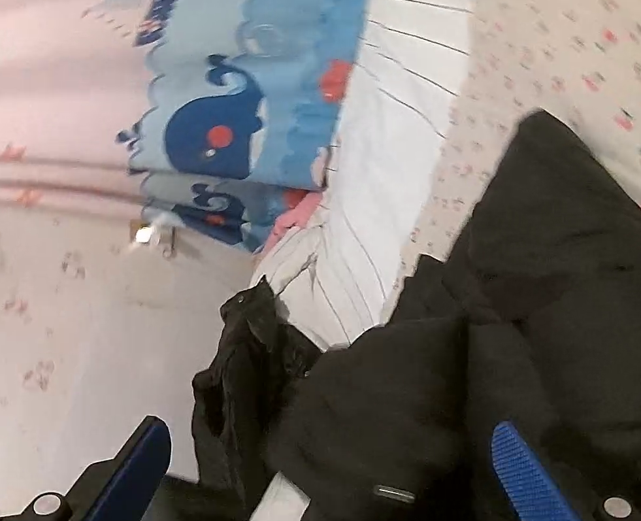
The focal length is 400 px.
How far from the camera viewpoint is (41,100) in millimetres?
786

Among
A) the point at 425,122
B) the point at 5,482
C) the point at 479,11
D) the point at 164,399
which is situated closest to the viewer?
the point at 479,11

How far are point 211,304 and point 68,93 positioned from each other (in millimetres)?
853

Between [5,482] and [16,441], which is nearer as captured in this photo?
[5,482]

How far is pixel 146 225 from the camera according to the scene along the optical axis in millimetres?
1186

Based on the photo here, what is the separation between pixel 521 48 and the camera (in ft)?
0.99

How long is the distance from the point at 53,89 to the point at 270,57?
54.8cm

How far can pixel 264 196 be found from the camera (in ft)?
3.49

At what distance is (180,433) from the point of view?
3.400ft

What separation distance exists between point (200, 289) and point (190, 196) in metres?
0.42

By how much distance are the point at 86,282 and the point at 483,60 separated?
1416 millimetres

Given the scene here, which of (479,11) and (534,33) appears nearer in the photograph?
(534,33)

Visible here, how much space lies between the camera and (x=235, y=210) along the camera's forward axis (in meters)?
1.09

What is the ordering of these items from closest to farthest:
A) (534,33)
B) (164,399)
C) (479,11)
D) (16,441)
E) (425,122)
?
(534,33), (479,11), (425,122), (16,441), (164,399)

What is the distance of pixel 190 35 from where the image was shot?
0.76 meters

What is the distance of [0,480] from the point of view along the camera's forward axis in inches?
27.52

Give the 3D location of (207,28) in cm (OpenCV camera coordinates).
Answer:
(-24.5, -51.6, 75.5)

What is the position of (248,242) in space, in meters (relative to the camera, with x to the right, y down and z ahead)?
(-0.201, -0.051, 1.118)

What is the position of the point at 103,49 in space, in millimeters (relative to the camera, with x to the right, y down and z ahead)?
(-498, -507, 745)

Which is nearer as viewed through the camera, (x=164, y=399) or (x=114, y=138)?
(x=114, y=138)

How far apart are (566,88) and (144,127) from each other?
88.4 cm

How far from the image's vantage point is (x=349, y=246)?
2.357ft

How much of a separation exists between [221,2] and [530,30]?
68.9cm
